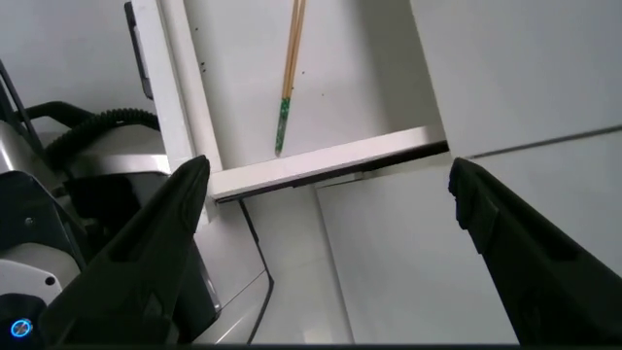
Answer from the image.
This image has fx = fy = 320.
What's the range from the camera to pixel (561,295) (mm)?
The depth is 66 millimetres.

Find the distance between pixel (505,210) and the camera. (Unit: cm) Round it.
I'd estimate 9 centimetres.

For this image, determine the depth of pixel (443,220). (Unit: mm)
The depth is 297 millimetres.

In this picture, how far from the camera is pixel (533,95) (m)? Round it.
I'd say 0.19 metres.

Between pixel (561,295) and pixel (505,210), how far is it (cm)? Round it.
I'd say 3 centimetres.

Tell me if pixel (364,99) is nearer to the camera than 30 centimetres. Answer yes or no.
no

